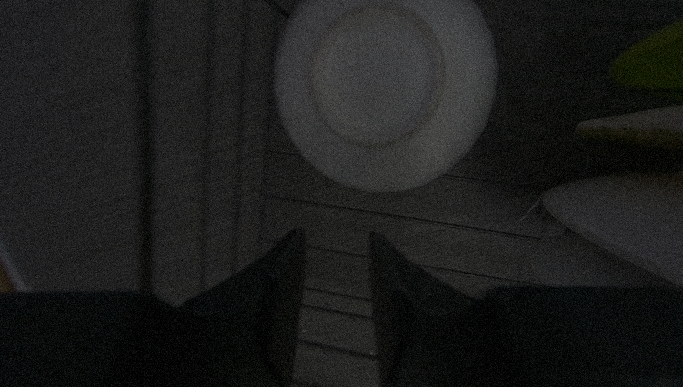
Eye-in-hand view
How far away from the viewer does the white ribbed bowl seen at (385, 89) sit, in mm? 140
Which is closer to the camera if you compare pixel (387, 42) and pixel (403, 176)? pixel (387, 42)
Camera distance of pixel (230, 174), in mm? 257
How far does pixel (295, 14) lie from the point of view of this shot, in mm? 157
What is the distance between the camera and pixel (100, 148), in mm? 271
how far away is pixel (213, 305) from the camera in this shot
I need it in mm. 70
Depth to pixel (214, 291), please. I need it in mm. 83
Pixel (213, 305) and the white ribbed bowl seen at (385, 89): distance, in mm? 105
